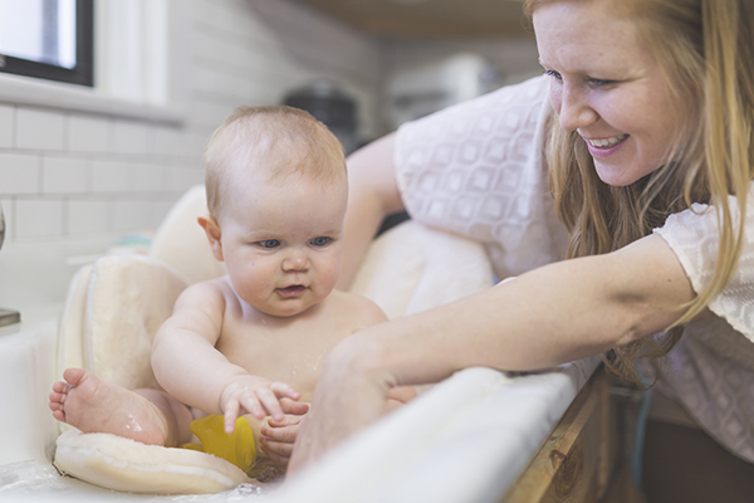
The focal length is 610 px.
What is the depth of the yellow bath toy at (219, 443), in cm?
78.1
